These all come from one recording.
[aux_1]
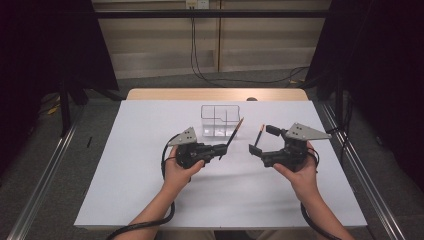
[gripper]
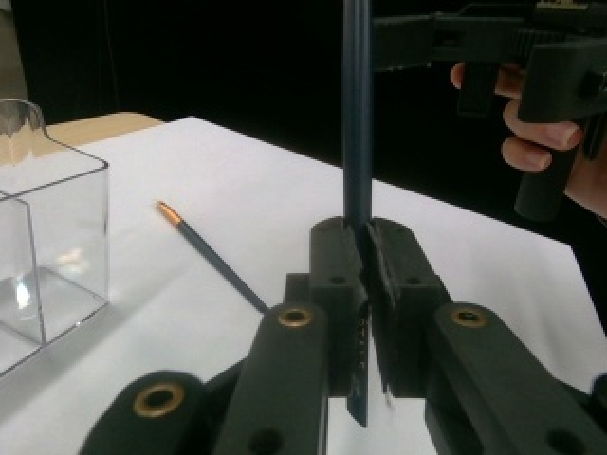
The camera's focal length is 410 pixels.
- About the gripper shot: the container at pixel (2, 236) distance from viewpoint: 16.0 cm.
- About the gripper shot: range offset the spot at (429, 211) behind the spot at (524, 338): 16.4 cm.
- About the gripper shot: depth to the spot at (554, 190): 21.9 cm.
